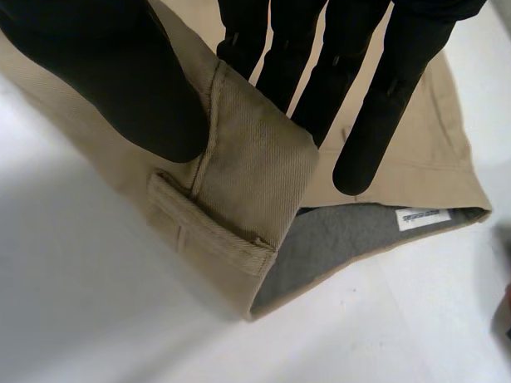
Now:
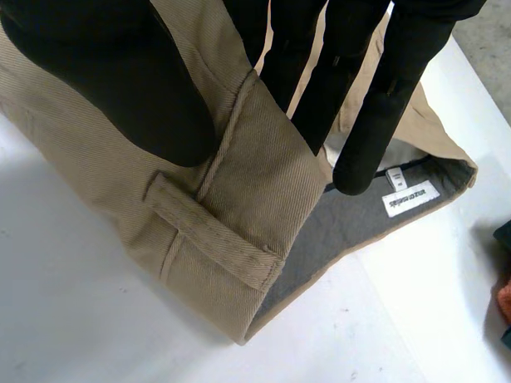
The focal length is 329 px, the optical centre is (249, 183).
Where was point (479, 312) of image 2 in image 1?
[488, 308]
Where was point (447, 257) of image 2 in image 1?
[461, 254]
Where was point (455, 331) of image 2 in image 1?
[461, 324]
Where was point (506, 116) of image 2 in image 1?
out of view
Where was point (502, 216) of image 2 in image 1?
out of view
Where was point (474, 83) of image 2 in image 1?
out of view
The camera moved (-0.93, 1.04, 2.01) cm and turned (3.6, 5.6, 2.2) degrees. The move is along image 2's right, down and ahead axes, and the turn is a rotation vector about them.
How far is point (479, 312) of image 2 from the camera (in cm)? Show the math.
Same point in image 1: (488, 308)
Lens distortion: small
Without the rotation = (488, 308) rotated by (-3.6, -5.6, -2.2) degrees = (452, 315)
Parallax in x = 452 - 479 = -27 px
Pixels from centre = 452 - 249 = 203 px
Depth = (focal length · move right - pixels from centre · move ahead) / parallax = (329 · (-0.93) - 203 · 2.01) / (-27) = (-305.97 - 408.03) / (-27) = -714 / (-27) = 26.4 cm
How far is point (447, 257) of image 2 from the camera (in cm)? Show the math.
Same point in image 1: (461, 254)
Lens distortion: small
Without the rotation = (461, 254) rotated by (-3.6, -5.6, -2.2) degrees = (423, 264)
Parallax in x = 423 - 447 = -24 px
Pixels from centre = 423 - 249 = 174 px
Depth = (focal length · move right - pixels from centre · move ahead) / parallax = (329 · (-0.93) - 174 · 2.01) / (-24) = (-305.97 - 349.74) / (-24) = -655.71 / (-24) = 27.3 cm
